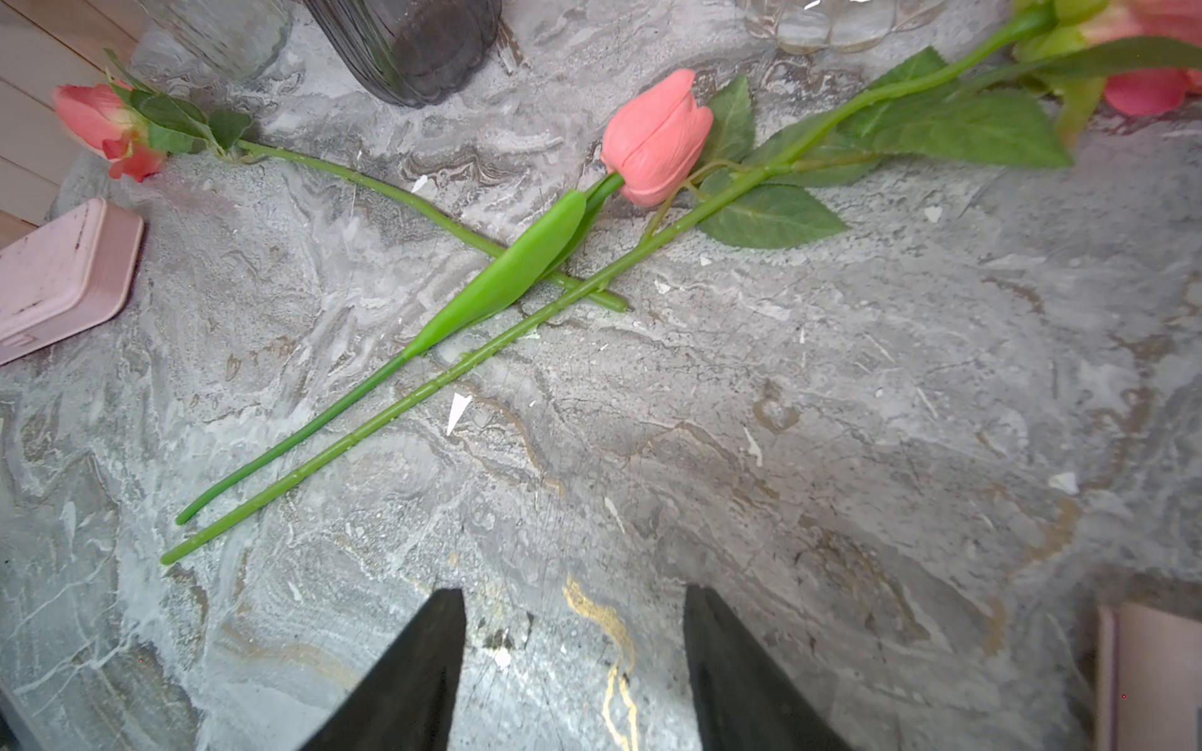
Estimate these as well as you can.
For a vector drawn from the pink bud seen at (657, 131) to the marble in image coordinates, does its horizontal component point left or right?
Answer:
right
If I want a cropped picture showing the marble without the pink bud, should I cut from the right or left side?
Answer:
left
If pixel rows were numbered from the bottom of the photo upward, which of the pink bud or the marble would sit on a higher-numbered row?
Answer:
the pink bud
